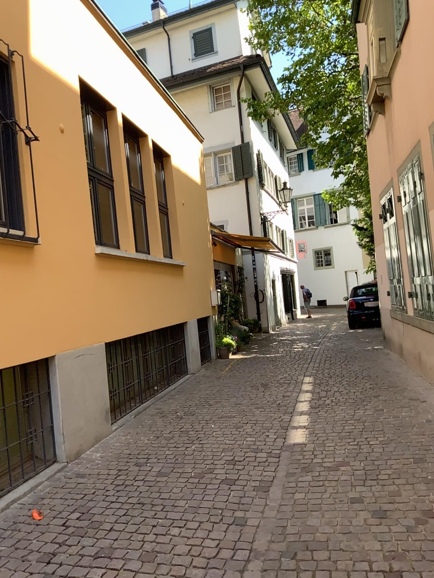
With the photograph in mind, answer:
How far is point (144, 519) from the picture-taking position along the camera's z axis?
327 cm

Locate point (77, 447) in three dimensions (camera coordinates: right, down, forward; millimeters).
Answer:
(-1385, 1570, 4727)

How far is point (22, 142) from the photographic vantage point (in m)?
4.32

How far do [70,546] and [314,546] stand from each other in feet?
4.89

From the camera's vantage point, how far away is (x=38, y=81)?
4.72 metres

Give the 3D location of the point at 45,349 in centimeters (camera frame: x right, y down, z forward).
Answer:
(-155, 56, 432)

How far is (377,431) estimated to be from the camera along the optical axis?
15.0 feet

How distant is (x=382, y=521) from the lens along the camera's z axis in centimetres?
294

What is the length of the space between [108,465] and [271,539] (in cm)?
195

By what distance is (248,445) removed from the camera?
15.2 feet

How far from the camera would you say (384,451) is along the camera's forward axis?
4.05m

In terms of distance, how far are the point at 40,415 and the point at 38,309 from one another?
995 millimetres

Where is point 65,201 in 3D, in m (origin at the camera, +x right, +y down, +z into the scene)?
(-1.57, -0.89, 4.97)

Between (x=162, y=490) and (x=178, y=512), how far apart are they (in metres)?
0.42

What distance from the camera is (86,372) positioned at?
498 cm

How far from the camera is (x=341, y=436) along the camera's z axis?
4598 millimetres
